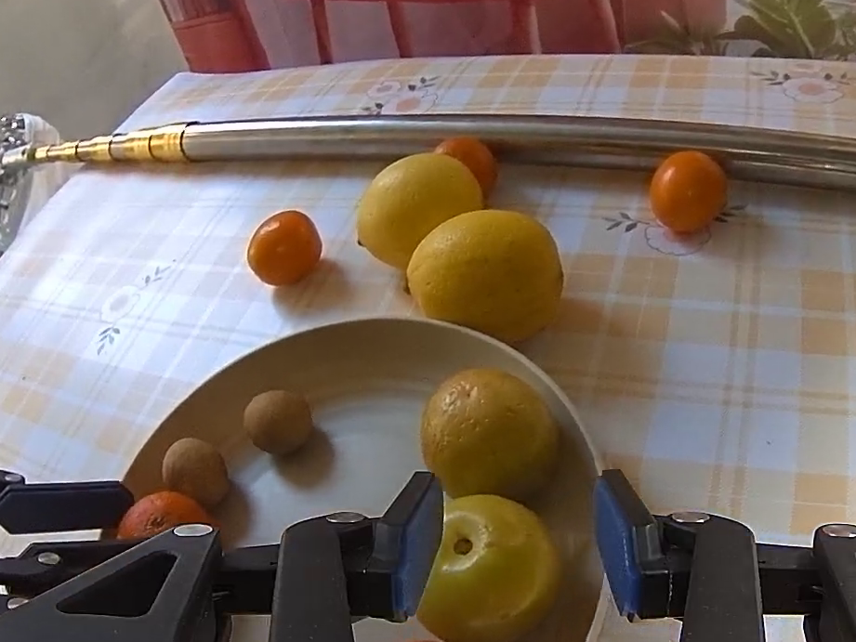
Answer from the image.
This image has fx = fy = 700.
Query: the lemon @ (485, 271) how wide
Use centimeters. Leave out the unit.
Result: 6
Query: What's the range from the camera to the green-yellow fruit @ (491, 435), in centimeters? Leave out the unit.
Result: 22
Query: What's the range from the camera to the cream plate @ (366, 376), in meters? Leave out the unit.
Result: 0.28
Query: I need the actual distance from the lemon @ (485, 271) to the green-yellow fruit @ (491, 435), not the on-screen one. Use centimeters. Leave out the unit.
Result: 8
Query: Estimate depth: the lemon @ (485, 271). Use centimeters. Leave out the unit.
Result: 27
